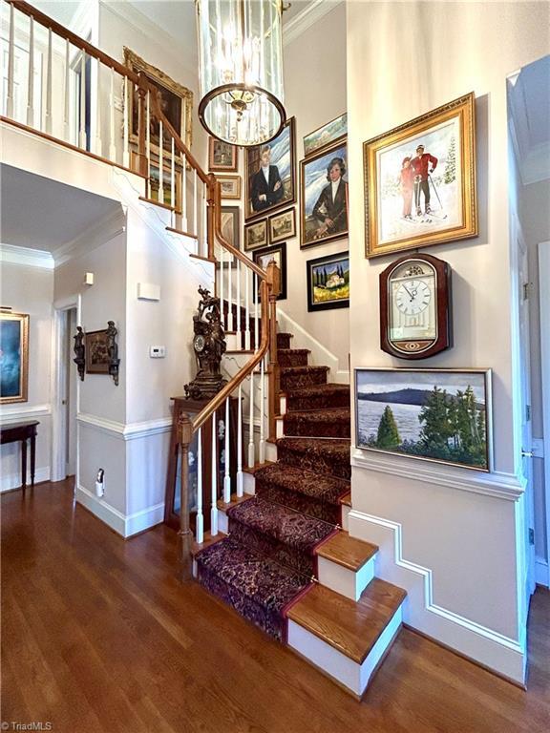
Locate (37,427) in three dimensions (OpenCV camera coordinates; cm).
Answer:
(-293, 75, 399)

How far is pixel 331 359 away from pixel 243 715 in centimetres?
282

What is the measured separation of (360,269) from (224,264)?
108 inches

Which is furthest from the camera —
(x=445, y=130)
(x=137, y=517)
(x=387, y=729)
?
(x=137, y=517)

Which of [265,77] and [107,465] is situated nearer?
[265,77]

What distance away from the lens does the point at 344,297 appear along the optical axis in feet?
11.3

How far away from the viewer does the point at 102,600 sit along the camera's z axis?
6.53 feet

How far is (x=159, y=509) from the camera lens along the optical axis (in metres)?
2.97

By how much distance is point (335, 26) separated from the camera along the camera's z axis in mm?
3627

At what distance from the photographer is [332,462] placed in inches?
90.4

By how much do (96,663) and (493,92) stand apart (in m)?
3.25

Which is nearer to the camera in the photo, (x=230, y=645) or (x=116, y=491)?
(x=230, y=645)

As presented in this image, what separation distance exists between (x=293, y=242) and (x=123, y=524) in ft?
11.3

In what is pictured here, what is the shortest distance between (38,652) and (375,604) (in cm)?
173

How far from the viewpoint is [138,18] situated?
3.91 meters

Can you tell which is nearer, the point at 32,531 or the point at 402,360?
the point at 402,360

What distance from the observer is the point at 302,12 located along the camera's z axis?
151 inches

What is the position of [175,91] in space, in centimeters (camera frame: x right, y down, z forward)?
(-131, -363, 426)

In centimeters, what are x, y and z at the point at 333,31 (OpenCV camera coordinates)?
(66, -377, 364)

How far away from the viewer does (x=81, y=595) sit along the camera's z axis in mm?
2045

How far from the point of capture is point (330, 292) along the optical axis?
3.57 metres

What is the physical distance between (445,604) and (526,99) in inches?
99.2

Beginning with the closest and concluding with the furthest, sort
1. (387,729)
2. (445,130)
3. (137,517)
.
(387,729) → (445,130) → (137,517)
